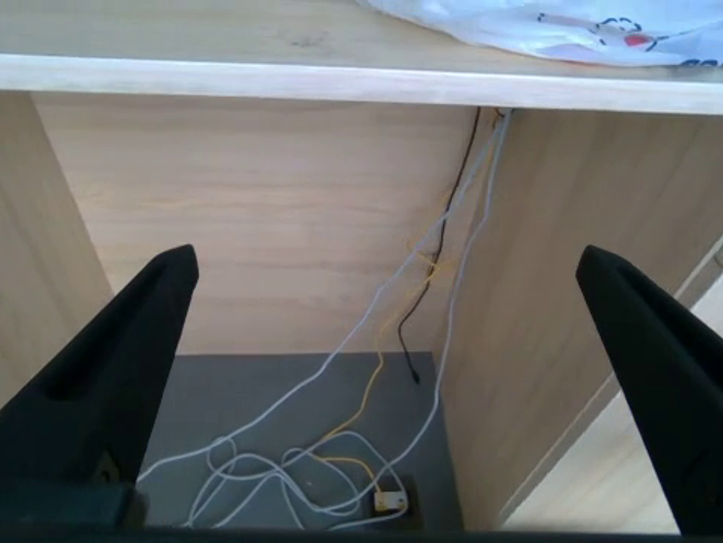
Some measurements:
Relative to the camera, the spot at pixel [199, 130] sits at a depth of 77.2 cm.
Relative to the camera, the spot at pixel [454, 165] sits at a depth of 85.2 cm.
Relative to the camera, the spot at pixel [398, 501] sits at a depth of 99.7 cm.
